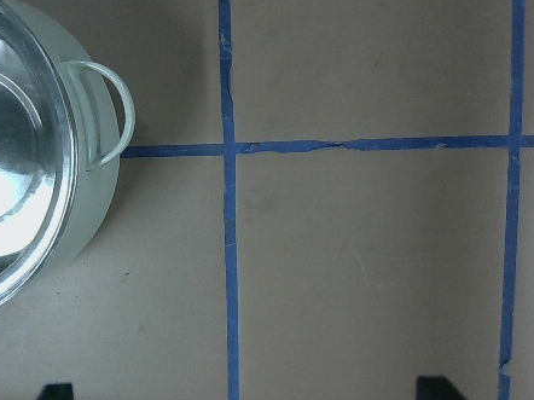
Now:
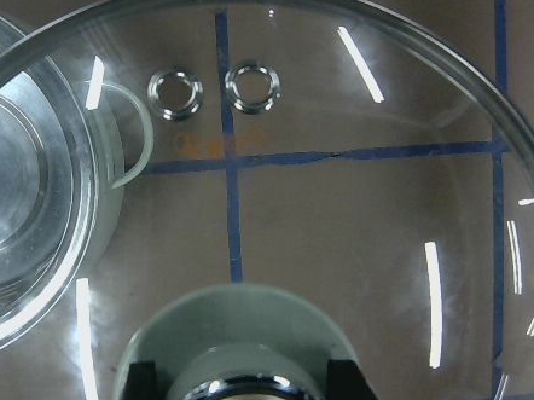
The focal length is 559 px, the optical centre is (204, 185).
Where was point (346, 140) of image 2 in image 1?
[348, 130]
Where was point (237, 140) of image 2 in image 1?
[236, 126]
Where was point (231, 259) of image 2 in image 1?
[226, 245]
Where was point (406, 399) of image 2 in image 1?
out of view
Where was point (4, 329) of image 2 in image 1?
out of view
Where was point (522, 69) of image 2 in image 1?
out of view
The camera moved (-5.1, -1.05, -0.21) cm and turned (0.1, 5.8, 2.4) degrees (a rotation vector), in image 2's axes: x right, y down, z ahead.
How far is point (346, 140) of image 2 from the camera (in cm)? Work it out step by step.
Match in image 1: (348, 130)
Lens distortion: small
With the camera's turn undone = (348, 130) rotated by (-0.1, -5.8, -2.4) degrees = (287, 127)
Shift in x = 287 − 346 = -59 px
Pixels from centre = 287 − 204 = 83 px
Depth = (focal length × move right − pixels from centre × move ahead) / shift = (559 × (-5.1) − 83 × (-0.21)) / (-59) = (-2850.9 − (-17.43)) / (-59) = -2833.47 / (-59) = 48.0 cm
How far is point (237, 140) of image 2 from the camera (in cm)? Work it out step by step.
Match in image 1: (236, 126)
Lens distortion: small
With the camera's turn undone = (236, 126) rotated by (-0.1, -5.8, -2.4) degrees = (177, 127)
Shift in x = 177 − 237 = -60 px
Pixels from centre = 177 − 204 = -27 px
Depth = (focal length × move right − pixels from centre × move ahead) / shift = (559 × (-5.1) − (-27) × (-0.21)) / (-60) = (-2850.9 − 5.67) / (-60) = -2856.57 / (-60) = 47.6 cm
